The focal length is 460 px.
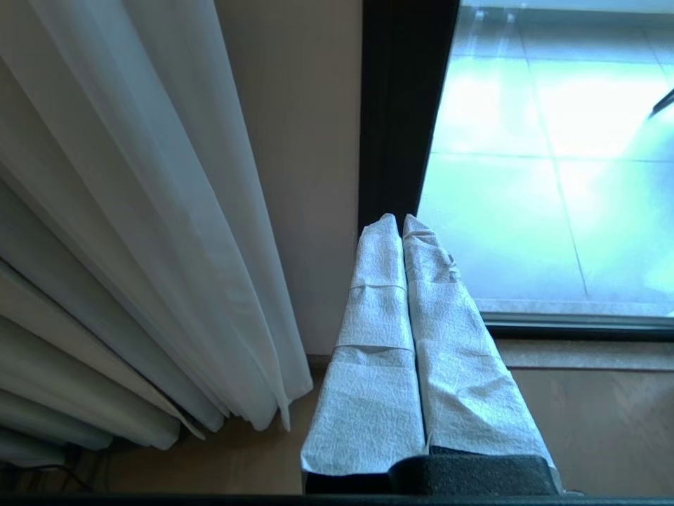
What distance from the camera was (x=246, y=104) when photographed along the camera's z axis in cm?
48.3

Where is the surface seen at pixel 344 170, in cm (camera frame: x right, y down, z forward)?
(1.1, -9.9, 56.4)

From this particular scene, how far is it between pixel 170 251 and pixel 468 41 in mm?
1770

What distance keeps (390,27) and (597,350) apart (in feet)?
3.735

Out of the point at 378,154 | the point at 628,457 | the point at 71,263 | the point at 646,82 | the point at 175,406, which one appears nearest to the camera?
the point at 71,263

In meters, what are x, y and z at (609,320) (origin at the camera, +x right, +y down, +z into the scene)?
(0.768, 0.192, 1.245)

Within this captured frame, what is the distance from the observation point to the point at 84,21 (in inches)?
11.07

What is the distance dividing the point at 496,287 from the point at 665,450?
589 millimetres

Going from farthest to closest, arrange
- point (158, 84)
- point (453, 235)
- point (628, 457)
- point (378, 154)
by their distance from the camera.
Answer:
point (453, 235)
point (628, 457)
point (378, 154)
point (158, 84)

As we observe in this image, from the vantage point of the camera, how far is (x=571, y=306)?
1346 millimetres

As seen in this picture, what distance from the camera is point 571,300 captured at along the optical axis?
4.446 ft

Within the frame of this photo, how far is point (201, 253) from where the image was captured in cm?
52.2

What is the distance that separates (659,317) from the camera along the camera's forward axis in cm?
126.0

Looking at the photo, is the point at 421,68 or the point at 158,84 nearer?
the point at 158,84

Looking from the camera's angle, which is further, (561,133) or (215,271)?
(561,133)

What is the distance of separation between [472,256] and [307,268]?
2.720 ft

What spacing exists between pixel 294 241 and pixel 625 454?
1.029 metres

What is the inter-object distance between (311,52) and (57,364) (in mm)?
582

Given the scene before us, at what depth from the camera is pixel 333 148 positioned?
53.4 cm

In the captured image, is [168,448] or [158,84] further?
[168,448]

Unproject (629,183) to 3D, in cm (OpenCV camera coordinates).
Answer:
(103.0, -24.3, 155.7)

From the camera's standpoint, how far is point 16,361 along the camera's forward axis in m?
0.629

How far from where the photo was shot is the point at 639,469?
3.558ft
